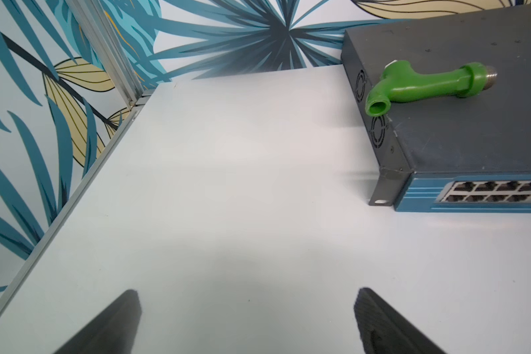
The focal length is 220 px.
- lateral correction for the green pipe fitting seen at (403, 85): right
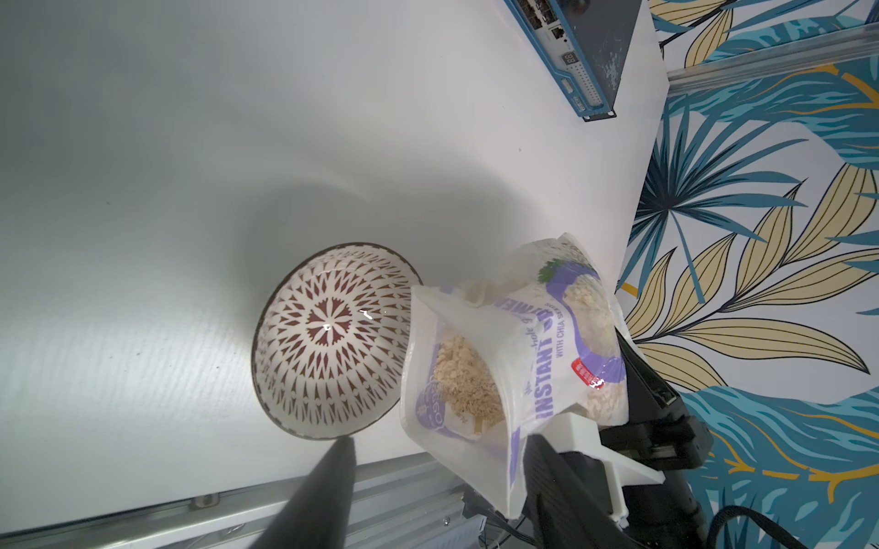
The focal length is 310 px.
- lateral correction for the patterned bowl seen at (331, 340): left
